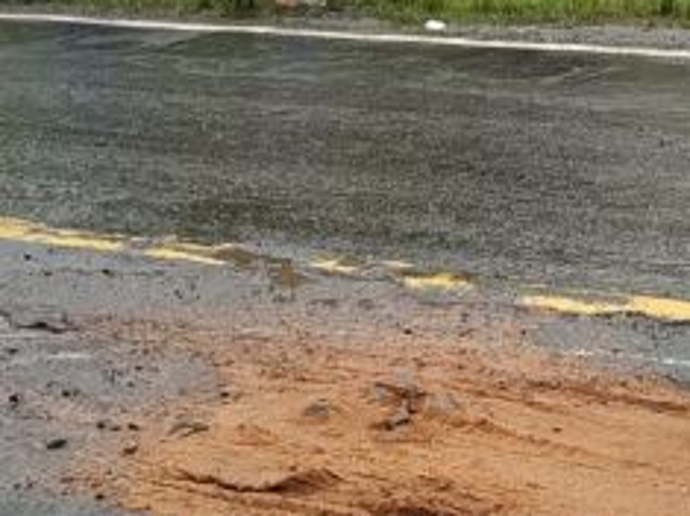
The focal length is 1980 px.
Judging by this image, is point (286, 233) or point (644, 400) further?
point (286, 233)

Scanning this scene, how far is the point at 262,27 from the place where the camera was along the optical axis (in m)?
11.0

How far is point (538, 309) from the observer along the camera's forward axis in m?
5.01

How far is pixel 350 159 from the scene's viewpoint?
707cm

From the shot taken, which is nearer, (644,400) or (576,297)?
(644,400)

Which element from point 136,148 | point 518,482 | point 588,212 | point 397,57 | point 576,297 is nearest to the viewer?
point 518,482

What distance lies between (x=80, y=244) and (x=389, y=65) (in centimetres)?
371

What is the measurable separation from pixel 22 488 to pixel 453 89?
492 centimetres

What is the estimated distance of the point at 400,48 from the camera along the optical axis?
393 inches

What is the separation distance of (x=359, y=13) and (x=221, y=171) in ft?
16.0

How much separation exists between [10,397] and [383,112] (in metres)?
3.76

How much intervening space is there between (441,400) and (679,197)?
218cm

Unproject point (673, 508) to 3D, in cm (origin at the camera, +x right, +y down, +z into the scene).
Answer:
(61, 47, 369)

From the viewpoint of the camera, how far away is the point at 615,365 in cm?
450

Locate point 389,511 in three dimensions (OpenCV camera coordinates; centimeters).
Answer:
(8, 47, 373)

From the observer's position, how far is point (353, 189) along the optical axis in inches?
258

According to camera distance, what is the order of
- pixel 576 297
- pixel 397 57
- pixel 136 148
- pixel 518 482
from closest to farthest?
pixel 518 482 < pixel 576 297 < pixel 136 148 < pixel 397 57

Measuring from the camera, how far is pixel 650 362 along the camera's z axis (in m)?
4.53

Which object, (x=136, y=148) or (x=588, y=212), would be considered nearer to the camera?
(x=588, y=212)

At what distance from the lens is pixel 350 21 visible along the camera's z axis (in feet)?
37.1

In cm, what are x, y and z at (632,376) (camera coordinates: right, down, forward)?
(64, 27, 442)

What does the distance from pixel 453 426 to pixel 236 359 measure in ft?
2.37

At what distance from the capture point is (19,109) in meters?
8.34
